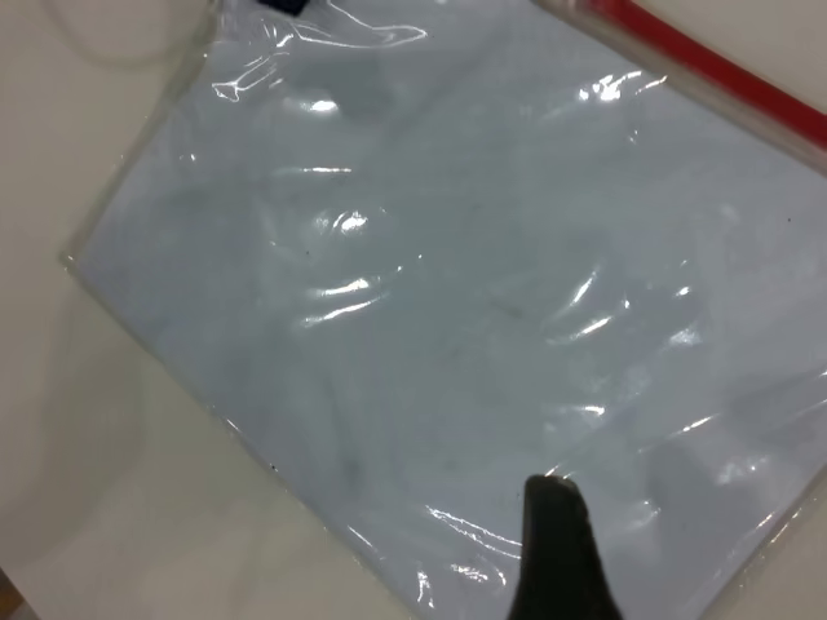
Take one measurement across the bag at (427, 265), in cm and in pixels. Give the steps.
Physical span ≈ 31.2 cm
Edges: (161, 103), (803, 496)
Apparent span = sqrt((803 - 161)^2 + (496 - 103)^2) = 753 px
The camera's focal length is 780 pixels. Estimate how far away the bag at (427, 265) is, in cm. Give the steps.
Distance from the camera = focal length * physical span / apparent span = 780 * 31.2 / 753 = 32.3 cm
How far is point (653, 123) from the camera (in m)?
0.29
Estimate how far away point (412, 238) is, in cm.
31.9
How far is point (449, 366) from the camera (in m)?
0.31
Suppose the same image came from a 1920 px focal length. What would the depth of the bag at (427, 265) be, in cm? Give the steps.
Distance from the camera = focal length * physical span / apparent span = 1920 * 31.2 / 753 = 79.6 cm
